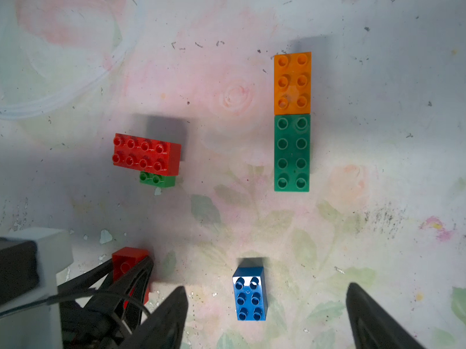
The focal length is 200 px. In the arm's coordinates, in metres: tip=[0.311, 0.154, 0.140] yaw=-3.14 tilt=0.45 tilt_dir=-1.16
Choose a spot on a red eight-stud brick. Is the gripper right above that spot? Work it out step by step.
Red eight-stud brick: at (146, 154)
Spot straight below the gripper: (284, 222)
Error right in the picture ≈ -0.137 m
Error up in the picture ≈ 0.068 m
Picture right, in the arm's axes = (cos(yaw), sin(yaw)) = (cos(-3.14), sin(-3.14)) = (-1.000, -0.002)
Picture up, in the arm's axes = (-sin(yaw), cos(yaw)) = (0.002, -1.000)
Move = error right × picture right + error up × picture up = -0.137 × (-1.000, -0.002) + 0.068 × (0.002, -1.000) = (0.137, -0.068) m
Target = tip + move = (0.311, 0.154) + (0.137, -0.068) = (0.448, 0.086) m
Distance to move = √(0.137² + (-0.068)²) = 0.153 m
Lined up (within 0.02 m)? 0.153 ≥ 0.02, so no
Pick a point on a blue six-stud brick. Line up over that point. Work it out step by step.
Blue six-stud brick: at (249, 298)
Spot straight below the gripper: (284, 222)
Error right in the picture ≈ -0.034 m
Error up in the picture ≈ -0.075 m
Picture right, in the arm's axes = (cos(yaw), sin(yaw)) = (cos(-3.14), sin(-3.14)) = (-1.000, -0.002)
Picture up, in the arm's axes = (-sin(yaw), cos(yaw)) = (0.002, -1.000)
Move = error right × picture right + error up × picture up = -0.034 × (-1.000, -0.002) + (-0.075) × (0.002, -1.000) = (0.034, 0.075) m
Target = tip + move = (0.311, 0.154) + (0.034, 0.075) = (0.345, 0.229) m
Distance to move = √(0.034² + 0.075²) = 0.082 m
Lined up already (within 0.02 m)? 0.082 ≥ 0.02, so no
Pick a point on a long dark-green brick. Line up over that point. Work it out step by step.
Long dark-green brick: at (291, 152)
Spot straight below the gripper: (284, 222)
Error right in the picture ≈ 0.009 m
Error up in the picture ≈ 0.070 m
Picture right, in the arm's axes = (cos(yaw), sin(yaw)) = (cos(-3.14), sin(-3.14)) = (-1.000, -0.002)
Picture up, in the arm's axes = (-sin(yaw), cos(yaw)) = (0.002, -1.000)
Move = error right × picture right + error up × picture up = 0.009 × (-1.000, -0.002) + 0.070 × (0.002, -1.000) = (-0.009, -0.070) m
Target = tip + move = (0.311, 0.154) + (-0.009, -0.070) = (0.302, 0.084) m
Distance to move = √((-0.009)² + (-0.070)²) = 0.071 m
Lined up already (within 0.02 m)? 0.071 ≥ 0.02, so no
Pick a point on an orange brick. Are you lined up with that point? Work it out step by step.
Orange brick: at (293, 83)
Spot straight below the gripper: (284, 222)
Error right in the picture ≈ 0.009 m
Error up in the picture ≈ 0.126 m
Picture right, in the arm's axes = (cos(yaw), sin(yaw)) = (cos(-3.14), sin(-3.14)) = (-1.000, -0.002)
Picture up, in the arm's axes = (-sin(yaw), cos(yaw)) = (0.002, -1.000)
Move = error right × picture right + error up × picture up = 0.009 × (-1.000, -0.002) + 0.126 × (0.002, -1.000) = (-0.009, -0.126) m
Target = tip + move = (0.311, 0.154) + (-0.009, -0.126) = (0.302, 0.028) m
Distance to move = √((-0.009)² + (-0.126)²) = 0.126 m
Lined up (within 0.02 m)? 0.126 ≥ 0.02, so no
